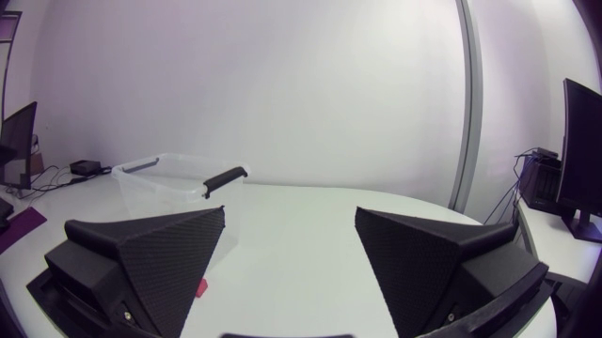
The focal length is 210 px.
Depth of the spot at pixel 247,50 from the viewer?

I'd estimate 718 mm.

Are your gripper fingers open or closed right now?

My gripper fingers are open, with a wide gap between them.

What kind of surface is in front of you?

It is a smooth white tabletop.

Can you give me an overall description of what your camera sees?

My two dark gripper fingers are spread in the foreground, with a see-through plastic bin with dark handles behind the left one and a small red object partly hidden near that finger. Dark monitors and some cables are at the left and right sides. A plain pale wall or partition fills most of the background.

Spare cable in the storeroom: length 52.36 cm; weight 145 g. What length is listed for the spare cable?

The spare cable is listed as 52.36 cm long.

